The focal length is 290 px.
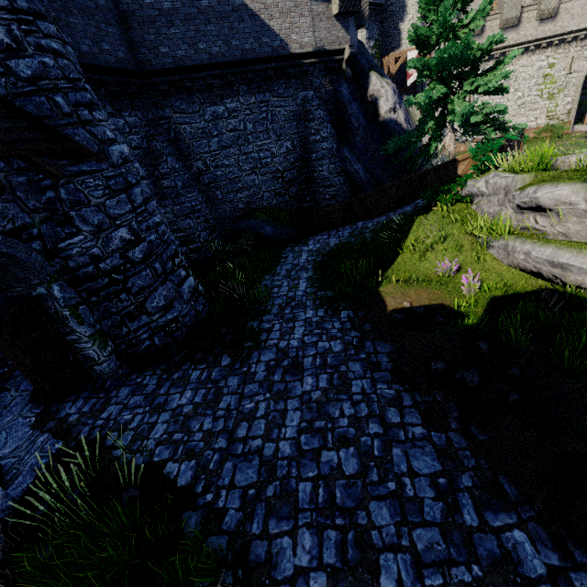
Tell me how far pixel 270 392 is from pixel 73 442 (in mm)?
4153

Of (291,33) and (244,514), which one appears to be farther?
(291,33)

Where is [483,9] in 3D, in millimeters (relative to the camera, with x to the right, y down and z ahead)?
(7457, -11123, 11500)

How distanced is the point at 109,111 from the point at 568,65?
3930 cm

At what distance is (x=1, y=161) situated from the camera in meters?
5.62

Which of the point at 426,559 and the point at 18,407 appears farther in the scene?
the point at 18,407

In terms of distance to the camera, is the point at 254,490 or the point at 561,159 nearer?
the point at 254,490

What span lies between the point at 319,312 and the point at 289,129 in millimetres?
11855

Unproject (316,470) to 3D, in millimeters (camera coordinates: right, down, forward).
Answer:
(362, 2747, 4543)

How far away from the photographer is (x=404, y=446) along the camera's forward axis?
4.59m

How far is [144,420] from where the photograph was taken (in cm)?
621

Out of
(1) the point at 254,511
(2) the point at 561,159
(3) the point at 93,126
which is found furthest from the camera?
(2) the point at 561,159

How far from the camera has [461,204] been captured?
1020 centimetres

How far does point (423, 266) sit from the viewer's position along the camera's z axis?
9.40m

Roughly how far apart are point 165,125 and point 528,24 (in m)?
33.6

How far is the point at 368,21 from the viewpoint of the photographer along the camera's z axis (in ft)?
94.5

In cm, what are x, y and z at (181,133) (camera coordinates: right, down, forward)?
(-523, -746, 1367)

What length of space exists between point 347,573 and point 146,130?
1556 cm

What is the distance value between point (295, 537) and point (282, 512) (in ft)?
1.21

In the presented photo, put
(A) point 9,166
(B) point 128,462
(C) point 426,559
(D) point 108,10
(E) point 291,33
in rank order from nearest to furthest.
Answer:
1. (C) point 426,559
2. (B) point 128,462
3. (A) point 9,166
4. (D) point 108,10
5. (E) point 291,33

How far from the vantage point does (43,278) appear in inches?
240

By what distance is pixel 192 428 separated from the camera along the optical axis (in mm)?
5789

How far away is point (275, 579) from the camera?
3537mm
